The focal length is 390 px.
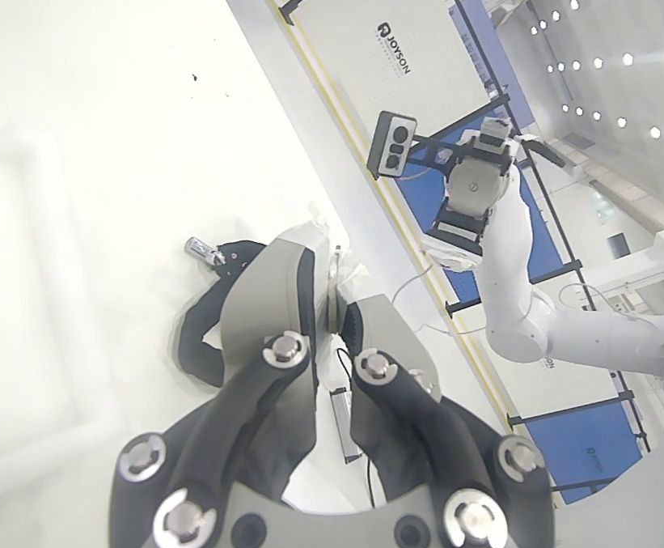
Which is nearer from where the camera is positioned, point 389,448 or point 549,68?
point 389,448

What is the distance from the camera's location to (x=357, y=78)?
2955 mm

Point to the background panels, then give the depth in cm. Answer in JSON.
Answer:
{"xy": [399, 39], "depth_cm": 271.9}

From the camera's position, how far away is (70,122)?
0.38 meters

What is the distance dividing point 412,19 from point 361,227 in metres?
1.50

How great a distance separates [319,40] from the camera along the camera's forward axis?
9.576 feet

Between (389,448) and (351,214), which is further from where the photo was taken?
(351,214)

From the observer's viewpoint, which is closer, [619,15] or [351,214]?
[351,214]

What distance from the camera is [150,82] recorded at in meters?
0.50

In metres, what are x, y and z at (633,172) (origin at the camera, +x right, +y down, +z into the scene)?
(4.960, -1.670, 6.100)

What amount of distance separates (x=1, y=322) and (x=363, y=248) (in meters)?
2.48

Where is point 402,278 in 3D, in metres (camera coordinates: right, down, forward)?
(0.567, 0.038, 3.126)

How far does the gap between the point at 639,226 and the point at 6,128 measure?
743.4 cm

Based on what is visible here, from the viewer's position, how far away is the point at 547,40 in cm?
619.9

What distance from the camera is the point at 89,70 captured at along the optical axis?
416 mm

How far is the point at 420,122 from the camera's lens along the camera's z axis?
2.95 m

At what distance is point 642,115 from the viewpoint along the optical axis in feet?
18.32

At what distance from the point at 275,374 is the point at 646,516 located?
0.52 metres
